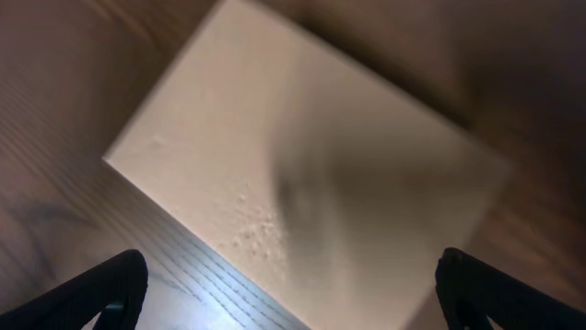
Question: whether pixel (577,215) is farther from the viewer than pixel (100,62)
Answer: no

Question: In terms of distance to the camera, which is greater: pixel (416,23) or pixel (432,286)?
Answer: pixel (416,23)

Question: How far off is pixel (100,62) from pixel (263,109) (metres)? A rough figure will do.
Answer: 0.24 m

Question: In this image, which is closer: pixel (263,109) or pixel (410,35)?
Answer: pixel (263,109)

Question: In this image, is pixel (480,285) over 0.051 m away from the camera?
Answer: yes

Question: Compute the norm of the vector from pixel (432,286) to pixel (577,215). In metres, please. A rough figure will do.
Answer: 0.18 m

